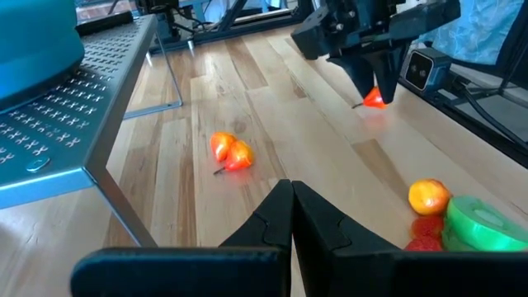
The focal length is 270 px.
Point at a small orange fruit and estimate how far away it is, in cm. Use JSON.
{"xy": [430, 194], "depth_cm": 22.2}
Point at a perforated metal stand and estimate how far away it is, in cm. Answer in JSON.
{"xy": [59, 131], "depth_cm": 14.6}
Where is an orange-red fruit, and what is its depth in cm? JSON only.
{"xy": [427, 225], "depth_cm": 21.7}
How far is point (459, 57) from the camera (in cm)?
250.5
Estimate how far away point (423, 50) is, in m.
0.371
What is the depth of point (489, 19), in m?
2.201
